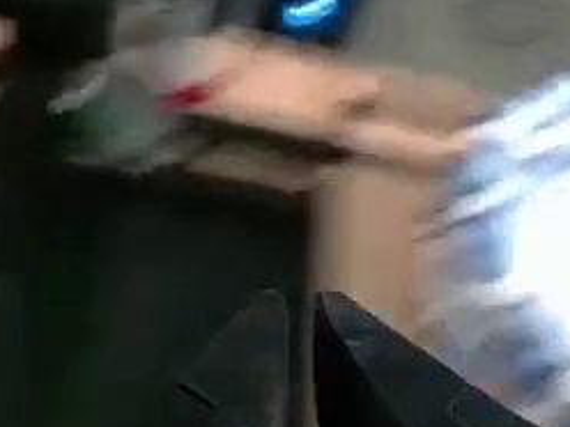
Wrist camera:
The camera is separated from the spot at pixel <10, 237> by 395 millimeters.
In the real scene, the spot at pixel <99, 239> and the spot at pixel <359, 379> are separated by 350 millimeters, point to point.
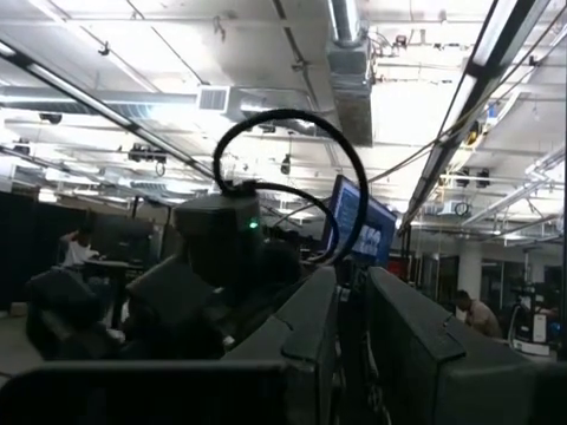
The camera is separated from the spot at pixel <245, 20> by 3390 millimeters.
In the real scene, the spot at pixel <423, 333> and the spot at pixel <44, 239> are separated by 6585 millimeters, point to point.
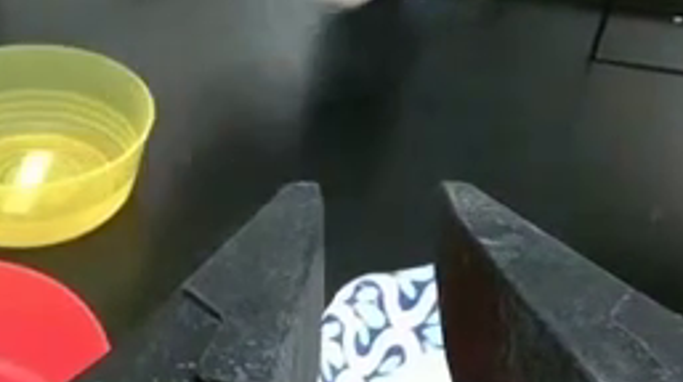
The camera is separated from the spot at pixel <253, 359> by 65 millimeters.
In the real scene, the spot at pixel <86, 340> and the spot at pixel <269, 80> are separated by 275 millimeters, point to point.
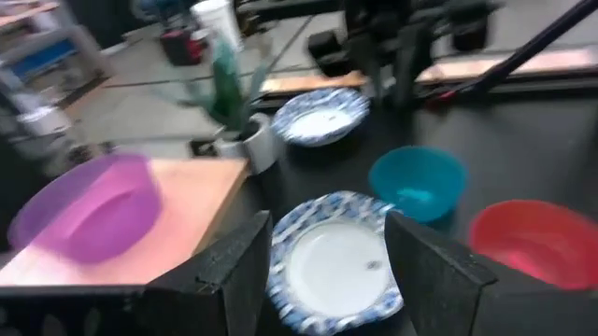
The camera is separated from the spot at pixel <497, 277> by 61 millimeters.
In the real scene, the spot at pixel <574, 176> and the spot at pixel <136, 228> are separated by 538 millimeters, point to point.
